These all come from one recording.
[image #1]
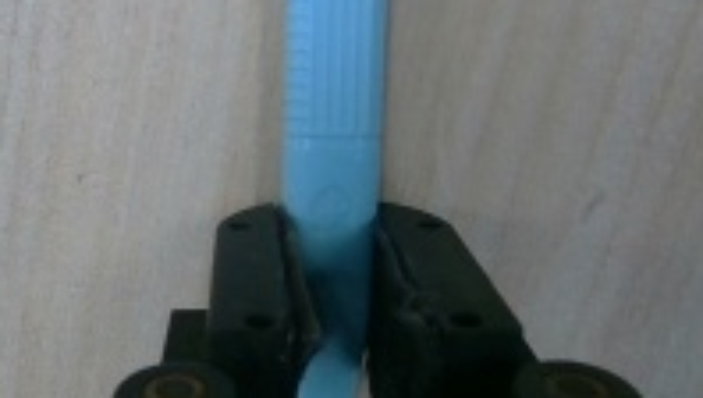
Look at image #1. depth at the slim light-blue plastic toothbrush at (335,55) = 8.7 cm
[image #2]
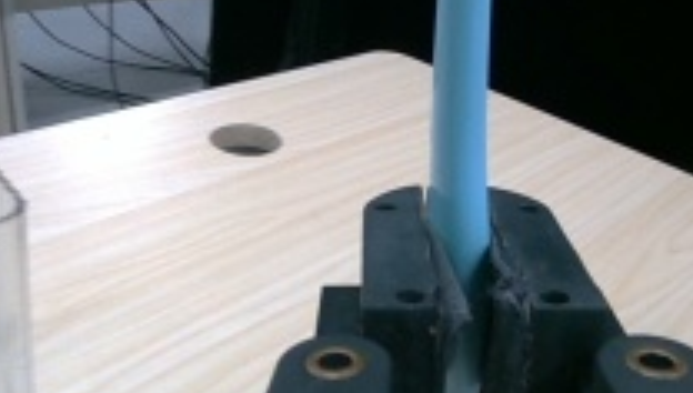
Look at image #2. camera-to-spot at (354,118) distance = 56.4 cm
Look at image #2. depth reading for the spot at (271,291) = 36.8 cm
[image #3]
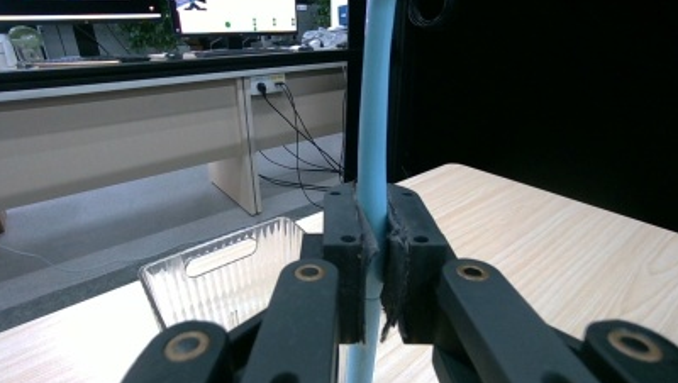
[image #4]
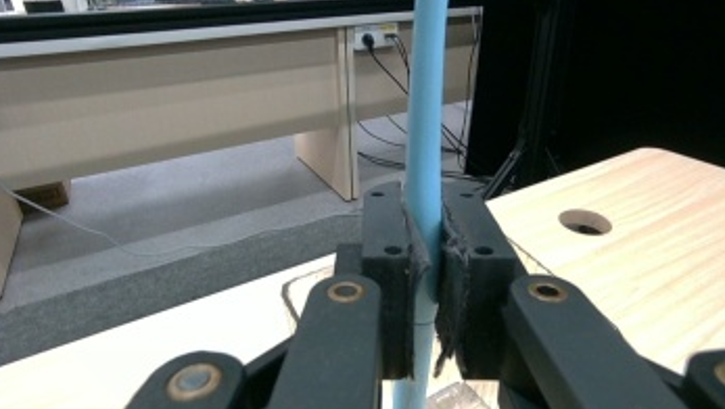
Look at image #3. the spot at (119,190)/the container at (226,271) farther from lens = the spot at (119,190)
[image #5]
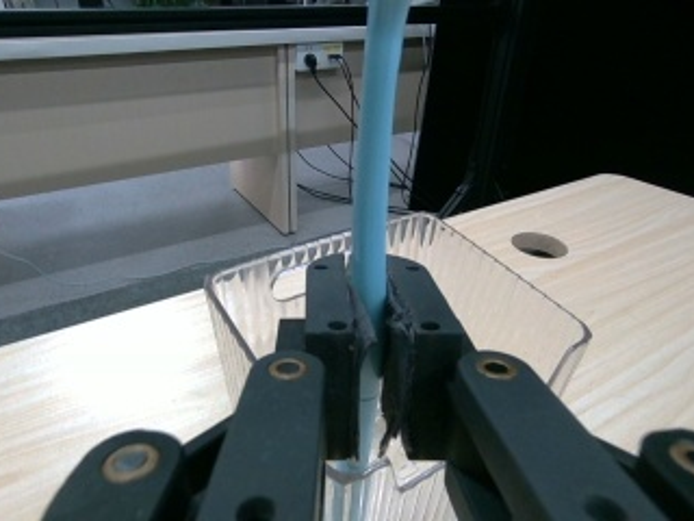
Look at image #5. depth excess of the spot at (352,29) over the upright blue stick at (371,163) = 100.9 cm
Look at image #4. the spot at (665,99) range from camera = 107.7 cm
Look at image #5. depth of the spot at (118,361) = 29.5 cm
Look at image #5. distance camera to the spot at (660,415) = 27.4 cm
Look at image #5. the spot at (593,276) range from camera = 40.0 cm
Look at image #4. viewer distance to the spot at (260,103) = 149.7 cm
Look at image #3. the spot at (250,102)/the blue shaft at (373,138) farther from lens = the spot at (250,102)
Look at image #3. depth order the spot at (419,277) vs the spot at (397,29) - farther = the spot at (397,29)
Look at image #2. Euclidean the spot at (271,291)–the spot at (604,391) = 30.8 cm
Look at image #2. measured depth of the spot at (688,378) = 6.6 cm
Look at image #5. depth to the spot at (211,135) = 147.1 cm
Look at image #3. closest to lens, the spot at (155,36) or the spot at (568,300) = the spot at (568,300)
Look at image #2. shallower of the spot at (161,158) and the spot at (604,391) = the spot at (604,391)
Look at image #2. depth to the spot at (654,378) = 6.6 cm
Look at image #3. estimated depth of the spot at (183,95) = 143.3 cm
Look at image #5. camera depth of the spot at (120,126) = 132.2 cm
